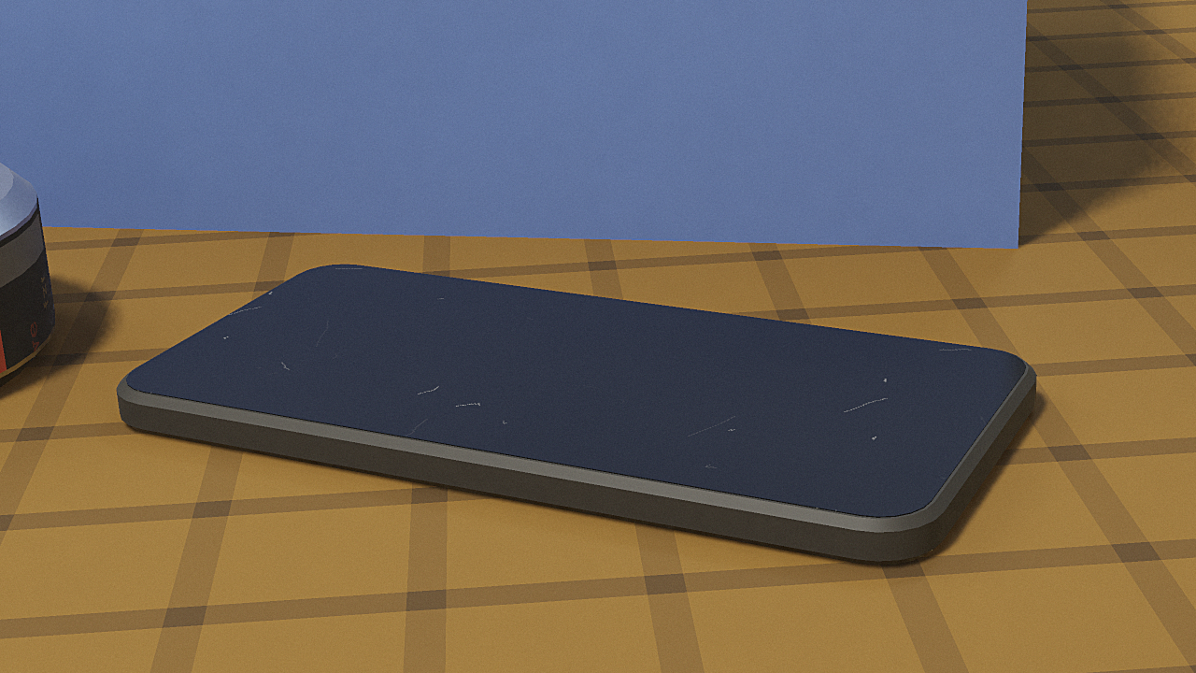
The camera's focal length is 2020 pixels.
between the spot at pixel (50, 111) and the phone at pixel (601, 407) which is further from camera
the spot at pixel (50, 111)

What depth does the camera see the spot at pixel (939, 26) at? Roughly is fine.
43 cm

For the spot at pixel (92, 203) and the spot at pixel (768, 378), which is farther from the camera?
the spot at pixel (92, 203)

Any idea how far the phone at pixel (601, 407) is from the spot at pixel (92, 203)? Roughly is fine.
18 cm

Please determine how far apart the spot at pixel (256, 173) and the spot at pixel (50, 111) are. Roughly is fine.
5 cm

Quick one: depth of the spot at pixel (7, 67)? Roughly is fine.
48 cm

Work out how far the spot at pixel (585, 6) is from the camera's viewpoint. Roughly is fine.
45 cm

